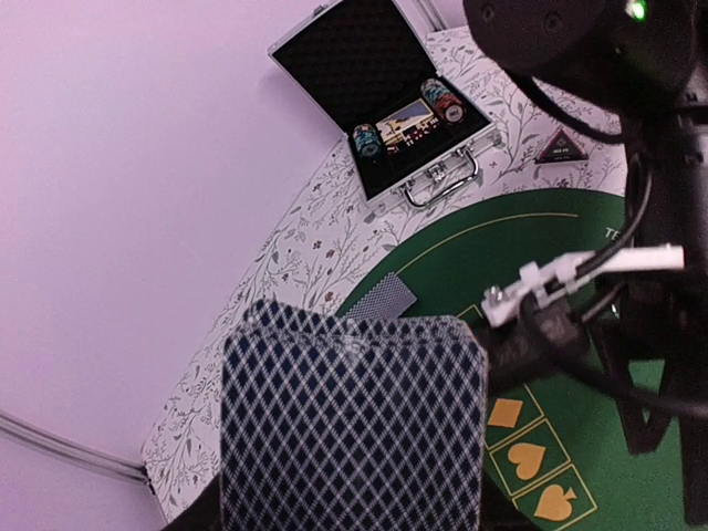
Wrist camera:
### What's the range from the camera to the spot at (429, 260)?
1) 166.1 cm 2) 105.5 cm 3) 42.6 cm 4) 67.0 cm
3

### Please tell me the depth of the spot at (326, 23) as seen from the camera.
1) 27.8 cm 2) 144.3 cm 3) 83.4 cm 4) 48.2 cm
4

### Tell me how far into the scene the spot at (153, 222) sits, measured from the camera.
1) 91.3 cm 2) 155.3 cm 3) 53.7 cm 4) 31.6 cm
3

